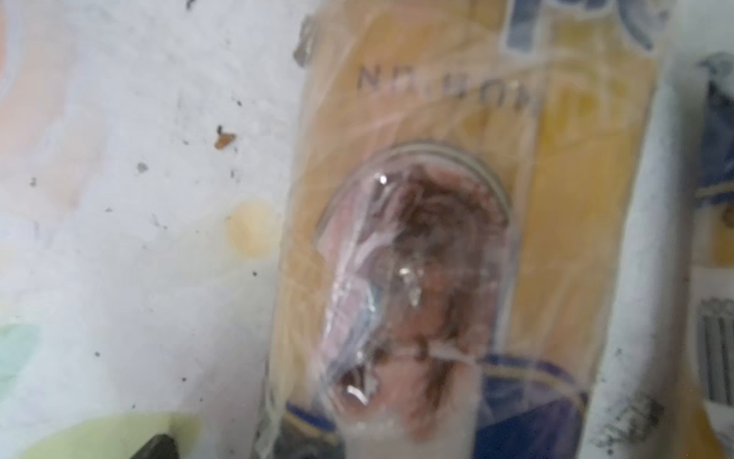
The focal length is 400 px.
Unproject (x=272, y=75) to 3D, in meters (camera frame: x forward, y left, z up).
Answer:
(0.088, 0.021, 0.032)

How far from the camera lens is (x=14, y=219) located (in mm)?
88

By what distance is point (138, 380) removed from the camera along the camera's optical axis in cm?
9.4

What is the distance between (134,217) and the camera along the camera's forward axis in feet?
0.29

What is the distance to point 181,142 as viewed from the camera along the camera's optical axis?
3.48 inches

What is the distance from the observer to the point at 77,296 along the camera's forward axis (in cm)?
9.1

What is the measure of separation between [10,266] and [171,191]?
1.62 inches

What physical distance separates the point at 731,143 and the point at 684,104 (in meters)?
0.02

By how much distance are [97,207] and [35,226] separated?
15mm

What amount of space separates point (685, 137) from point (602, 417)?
0.07 meters

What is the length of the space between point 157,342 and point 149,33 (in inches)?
2.58

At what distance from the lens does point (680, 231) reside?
96mm

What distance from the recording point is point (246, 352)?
9.4 centimetres

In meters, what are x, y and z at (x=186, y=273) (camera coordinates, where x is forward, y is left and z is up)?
(0.091, 0.042, -0.010)

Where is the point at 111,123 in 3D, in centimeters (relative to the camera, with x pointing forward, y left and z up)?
(8.7, 5.7, 2.2)

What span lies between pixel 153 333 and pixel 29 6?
0.07 meters

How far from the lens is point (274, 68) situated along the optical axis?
88 millimetres

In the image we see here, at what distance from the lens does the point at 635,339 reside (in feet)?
0.32
